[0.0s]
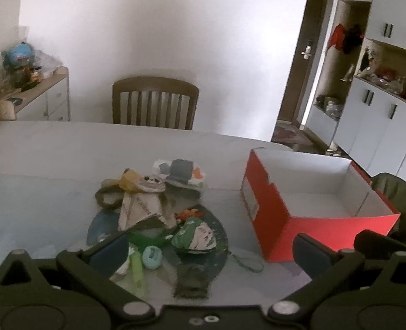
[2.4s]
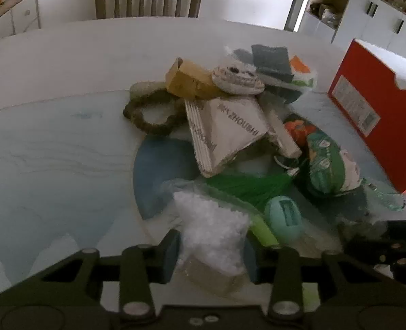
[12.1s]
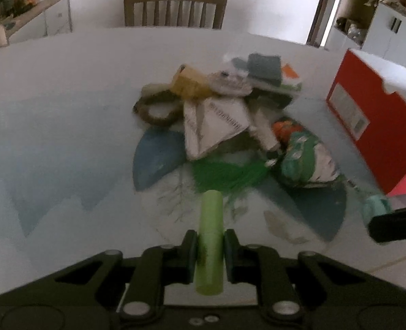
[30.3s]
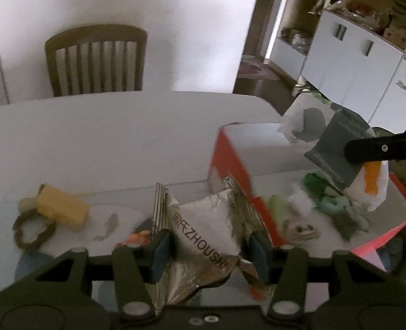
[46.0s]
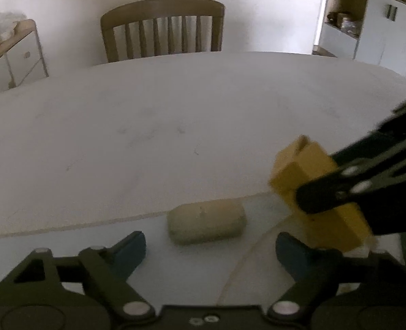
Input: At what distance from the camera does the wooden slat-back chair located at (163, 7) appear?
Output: 75.8 cm
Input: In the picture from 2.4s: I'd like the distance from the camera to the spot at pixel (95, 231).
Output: 18.1 cm
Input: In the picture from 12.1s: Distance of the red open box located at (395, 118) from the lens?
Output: 25.0 cm
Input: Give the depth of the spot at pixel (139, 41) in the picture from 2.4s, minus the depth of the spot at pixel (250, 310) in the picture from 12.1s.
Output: 33.6 cm
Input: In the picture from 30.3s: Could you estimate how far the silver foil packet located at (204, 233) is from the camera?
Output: 13.0 cm
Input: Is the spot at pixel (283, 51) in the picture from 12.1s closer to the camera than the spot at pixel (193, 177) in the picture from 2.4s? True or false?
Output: False
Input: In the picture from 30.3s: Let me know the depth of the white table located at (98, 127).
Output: 45.9 cm
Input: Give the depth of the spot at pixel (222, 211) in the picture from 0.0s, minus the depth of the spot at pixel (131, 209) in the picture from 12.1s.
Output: 25.9 cm
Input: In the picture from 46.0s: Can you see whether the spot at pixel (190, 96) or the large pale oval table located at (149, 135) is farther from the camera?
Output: The spot at pixel (190, 96)
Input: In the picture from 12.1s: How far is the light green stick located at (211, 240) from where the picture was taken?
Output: 13.2 cm
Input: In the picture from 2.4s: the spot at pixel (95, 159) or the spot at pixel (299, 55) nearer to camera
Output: The spot at pixel (95, 159)
